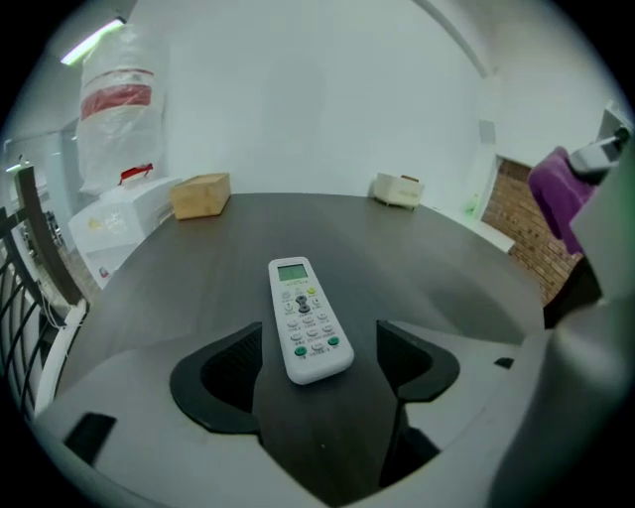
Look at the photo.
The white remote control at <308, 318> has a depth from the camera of 11 centimetres.
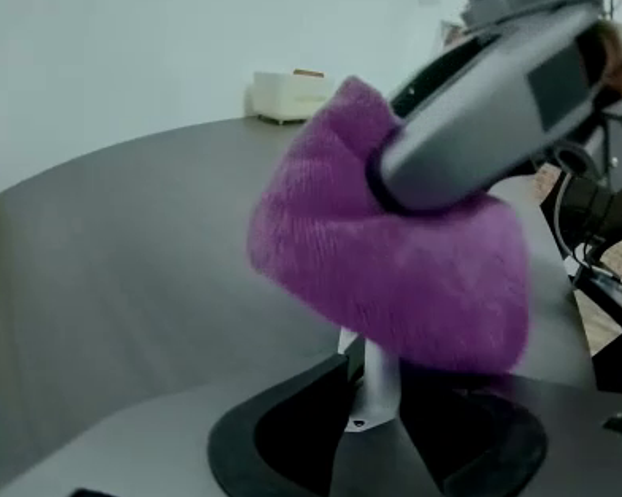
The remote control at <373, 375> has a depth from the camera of 8 centimetres.
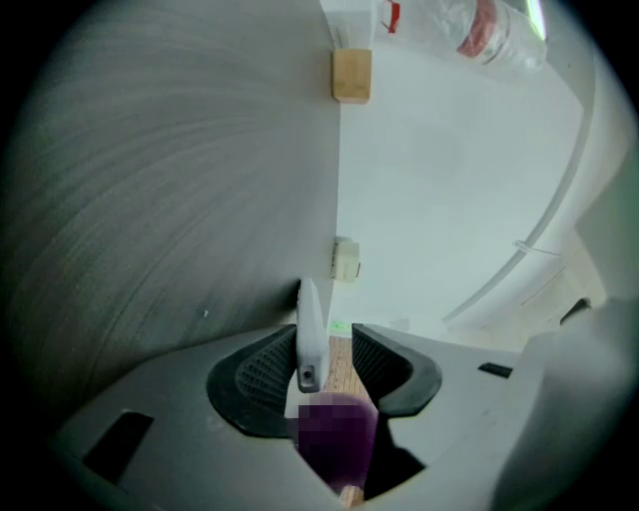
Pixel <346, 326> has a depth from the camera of 156 centimetres.
